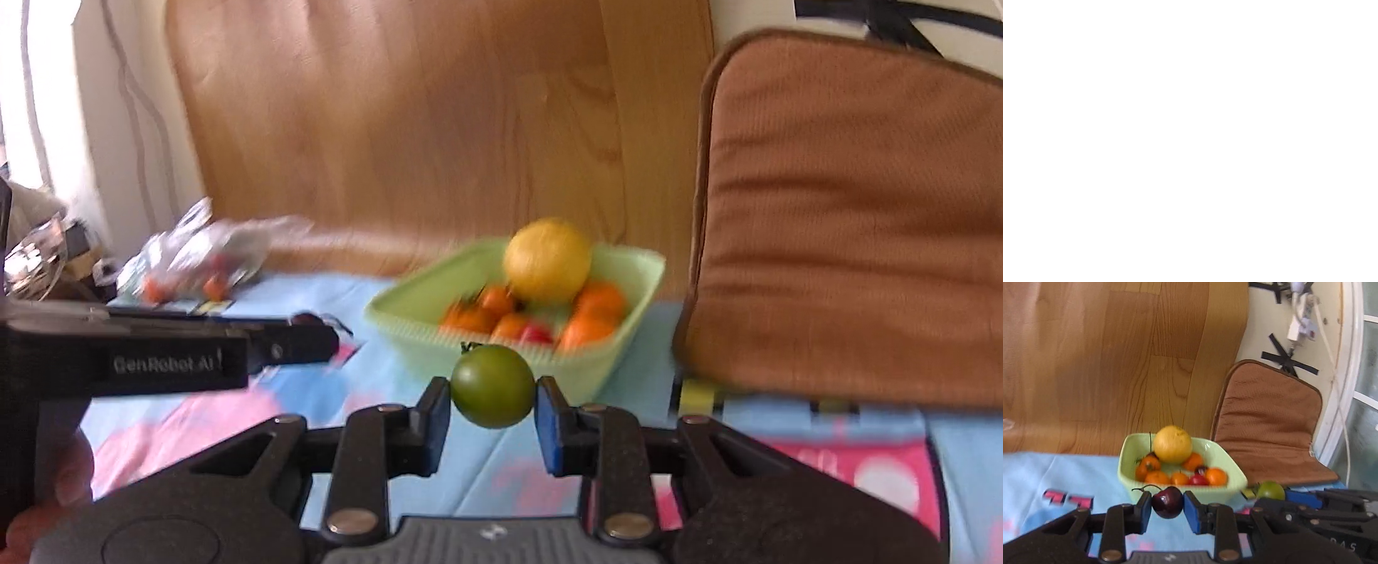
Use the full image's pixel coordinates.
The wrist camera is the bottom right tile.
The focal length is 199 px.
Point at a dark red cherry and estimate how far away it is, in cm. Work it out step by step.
Position in the image: (1167, 504)
Endpoints: (1162, 490), (1175, 517)
Span in pixels = sqrt((1175 - 1162)**2 + (517 - 490)**2) = 30 px
Actual span ~ 2.3 cm
Distance from the camera = focal length * actual span / span in pixels = 199 * 2.3 / 30 = 15.3 cm
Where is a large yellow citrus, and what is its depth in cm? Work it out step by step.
Position in the image: (1172, 444)
Endpoints: (1152, 442), (1192, 447)
Span in pixels = sqrt((1192 - 1152)**2 + (447 - 442)**2) = 40 px
Actual span ~ 6.7 cm
Distance from the camera = focal length * actual span / span in pixels = 199 * 6.7 / 40 = 33.3 cm
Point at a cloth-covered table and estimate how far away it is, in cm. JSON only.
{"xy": [1018, 480], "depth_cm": 25.5}
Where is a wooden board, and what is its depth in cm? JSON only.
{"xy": [1099, 354], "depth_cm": 32.0}
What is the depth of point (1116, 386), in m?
0.366
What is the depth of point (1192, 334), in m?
0.329
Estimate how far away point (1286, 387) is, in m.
0.425
